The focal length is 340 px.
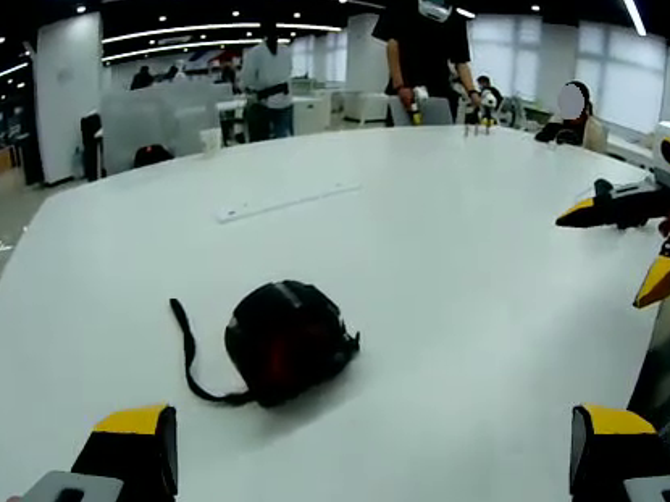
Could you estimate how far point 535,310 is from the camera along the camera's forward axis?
13.25 inches

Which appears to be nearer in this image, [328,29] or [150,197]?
[150,197]

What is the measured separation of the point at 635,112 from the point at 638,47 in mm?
1123

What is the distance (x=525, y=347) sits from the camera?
289mm

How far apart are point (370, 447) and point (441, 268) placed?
265 millimetres

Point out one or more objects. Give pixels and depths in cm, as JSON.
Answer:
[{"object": "tape measure", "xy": [289, 338], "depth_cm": 21.9}]

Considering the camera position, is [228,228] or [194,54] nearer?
[228,228]

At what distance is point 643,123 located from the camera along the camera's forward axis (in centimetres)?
328.2

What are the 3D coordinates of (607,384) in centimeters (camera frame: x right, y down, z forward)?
(25.1, 12.9, 22.7)

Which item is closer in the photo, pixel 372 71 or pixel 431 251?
pixel 431 251

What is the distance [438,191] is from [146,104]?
3.408 ft

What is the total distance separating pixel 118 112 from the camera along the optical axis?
96.3 cm

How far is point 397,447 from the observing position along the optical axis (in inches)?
8.45

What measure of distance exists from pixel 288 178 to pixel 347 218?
0.267 meters

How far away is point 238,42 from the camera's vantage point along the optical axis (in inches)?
219.85

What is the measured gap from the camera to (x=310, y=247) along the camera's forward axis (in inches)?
18.83

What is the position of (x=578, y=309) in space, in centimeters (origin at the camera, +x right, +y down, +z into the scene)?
(29.0, 7.1, 33.0)

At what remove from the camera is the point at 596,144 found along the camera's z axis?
5.848ft
